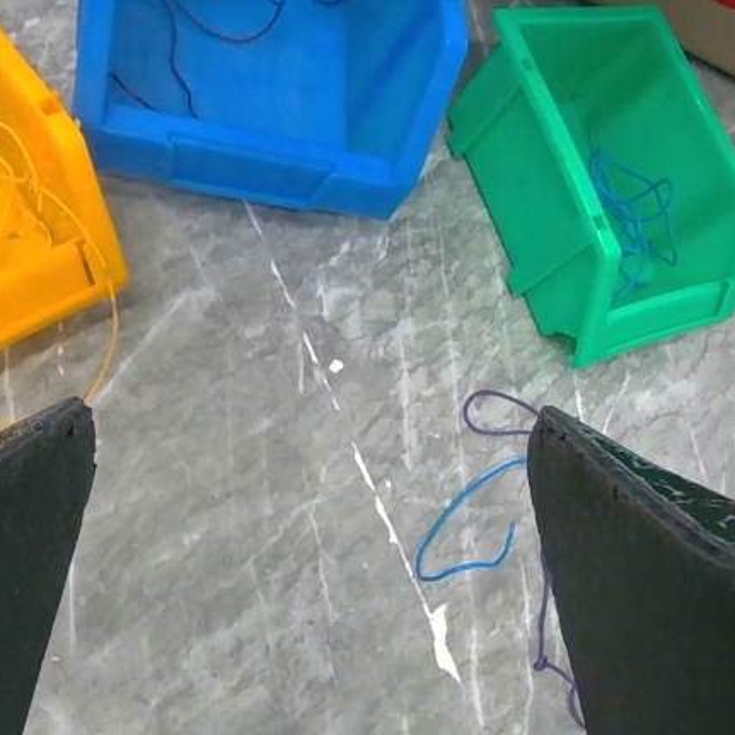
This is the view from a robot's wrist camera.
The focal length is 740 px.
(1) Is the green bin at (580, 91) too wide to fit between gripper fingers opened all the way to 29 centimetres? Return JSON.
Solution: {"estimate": false}
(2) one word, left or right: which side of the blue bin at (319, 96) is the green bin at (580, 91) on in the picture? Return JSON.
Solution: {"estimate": "right"}
